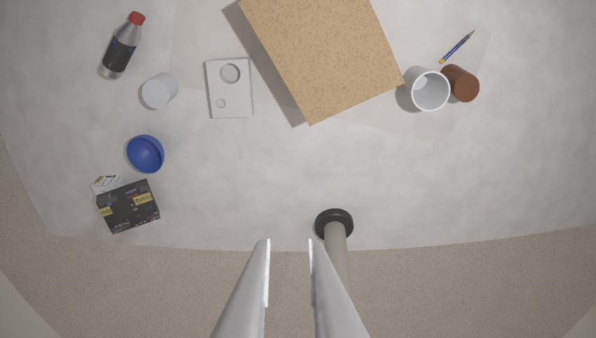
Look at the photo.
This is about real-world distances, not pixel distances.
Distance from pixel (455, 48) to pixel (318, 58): 265 mm
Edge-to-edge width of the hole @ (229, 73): 37 mm
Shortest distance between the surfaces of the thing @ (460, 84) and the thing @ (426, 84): 13 mm
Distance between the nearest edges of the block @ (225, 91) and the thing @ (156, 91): 68 mm
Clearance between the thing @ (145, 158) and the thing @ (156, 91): 70 mm
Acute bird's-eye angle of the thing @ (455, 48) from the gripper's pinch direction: 50°
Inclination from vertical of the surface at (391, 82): 90°
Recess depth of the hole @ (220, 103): 7 mm
